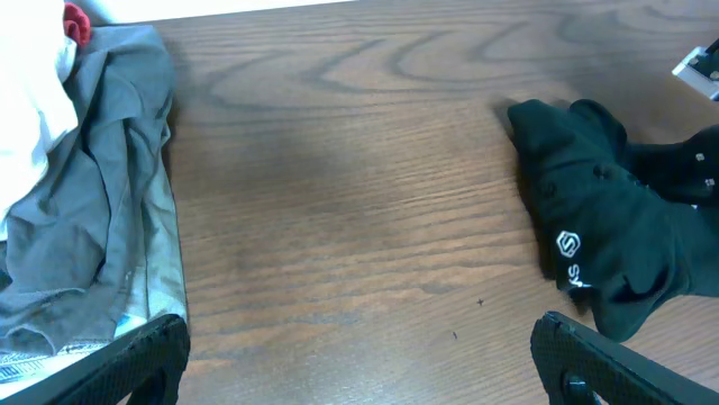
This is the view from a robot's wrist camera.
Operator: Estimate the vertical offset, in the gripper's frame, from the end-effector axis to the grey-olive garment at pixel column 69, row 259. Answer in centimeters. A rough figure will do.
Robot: down: 5
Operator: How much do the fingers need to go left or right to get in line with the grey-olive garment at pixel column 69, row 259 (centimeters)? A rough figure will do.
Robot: left: 17
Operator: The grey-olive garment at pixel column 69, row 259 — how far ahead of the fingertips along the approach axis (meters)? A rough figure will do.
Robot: 0.10
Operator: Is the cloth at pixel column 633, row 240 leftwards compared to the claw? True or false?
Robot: False
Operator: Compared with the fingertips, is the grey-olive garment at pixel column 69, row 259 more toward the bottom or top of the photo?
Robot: Top
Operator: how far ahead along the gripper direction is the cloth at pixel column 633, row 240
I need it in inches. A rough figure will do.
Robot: 7
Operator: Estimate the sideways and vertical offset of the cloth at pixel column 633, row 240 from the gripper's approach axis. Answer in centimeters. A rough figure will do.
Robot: right: 21, then down: 8
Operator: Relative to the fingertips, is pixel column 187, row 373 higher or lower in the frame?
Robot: Lower
